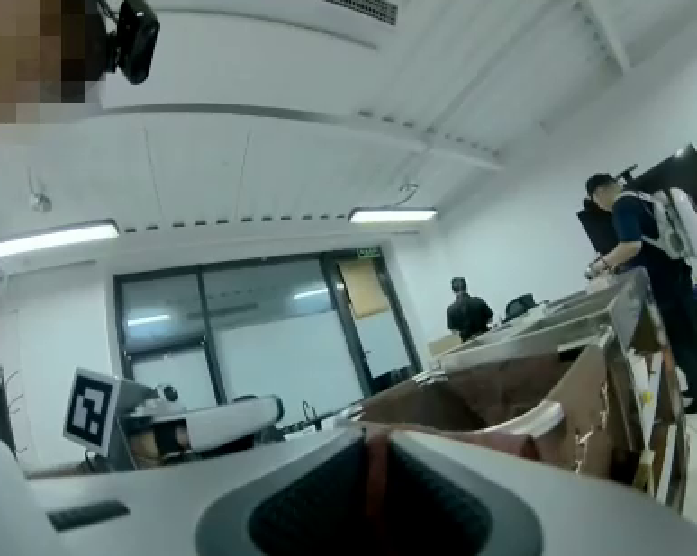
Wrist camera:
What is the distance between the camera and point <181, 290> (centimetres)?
It's roughly 299.3 cm from the lens.
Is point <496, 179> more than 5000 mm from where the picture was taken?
Nope
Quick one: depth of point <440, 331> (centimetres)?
Approximately 360.0 cm.
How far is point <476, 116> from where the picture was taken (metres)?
2.351 m from the camera.
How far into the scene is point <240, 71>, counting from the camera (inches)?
I'd say 47.3 in.
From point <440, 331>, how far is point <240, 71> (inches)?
I'd say 139.7 in.
